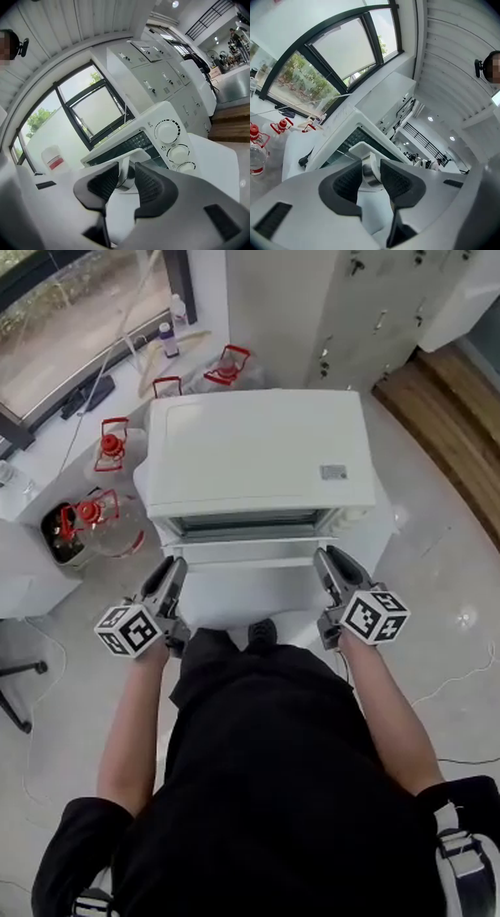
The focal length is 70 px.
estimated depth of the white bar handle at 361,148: 12.6cm
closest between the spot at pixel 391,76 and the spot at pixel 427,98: the spot at pixel 391,76
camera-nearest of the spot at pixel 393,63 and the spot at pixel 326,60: the spot at pixel 326,60
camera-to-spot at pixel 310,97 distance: 79.4cm
